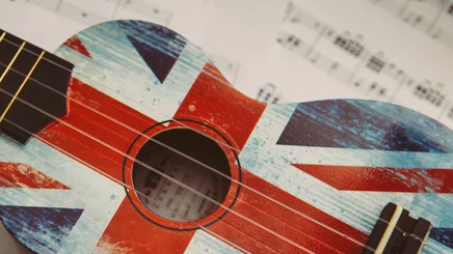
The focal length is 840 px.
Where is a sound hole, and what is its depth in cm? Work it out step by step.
Location: (183, 169)
Endpoints: (133, 164), (229, 186)
Size in the image = sqrt((229 - 133)^2 + (186 - 164)^2) = 98 px
True size: about 4.6 cm
Distance from the camera = focal length * true size / size in the image = 840 * 4.6 / 98 = 39.4 cm
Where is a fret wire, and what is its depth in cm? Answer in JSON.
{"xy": [2, 77], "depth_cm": 37.1}
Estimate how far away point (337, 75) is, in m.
0.436
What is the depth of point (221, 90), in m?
0.377
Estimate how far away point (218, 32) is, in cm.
43.8
